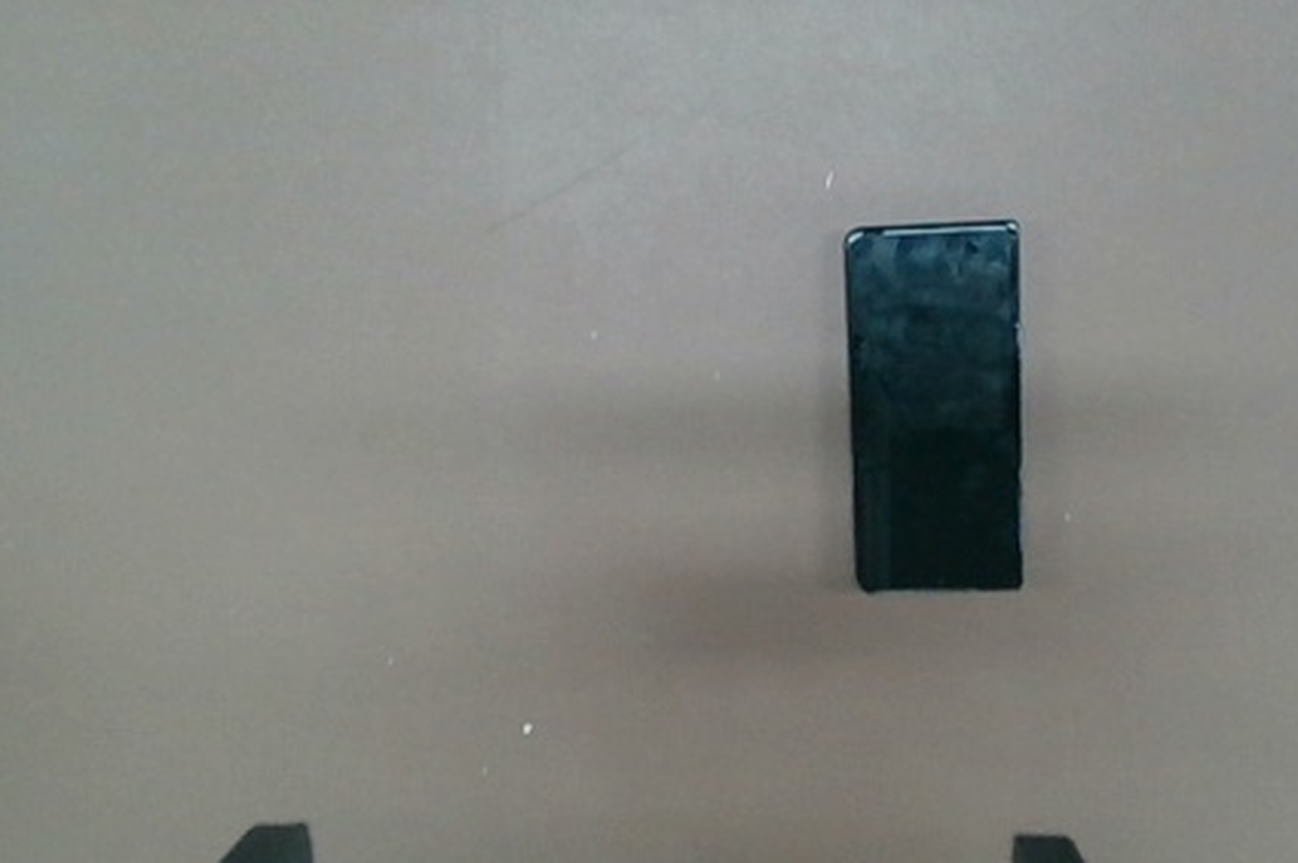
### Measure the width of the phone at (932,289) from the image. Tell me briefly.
That'd be about 6.9 cm.

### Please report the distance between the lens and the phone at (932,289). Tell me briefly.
About 48.9 cm.

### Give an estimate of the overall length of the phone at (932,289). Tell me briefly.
It measures roughly 15.5 cm.

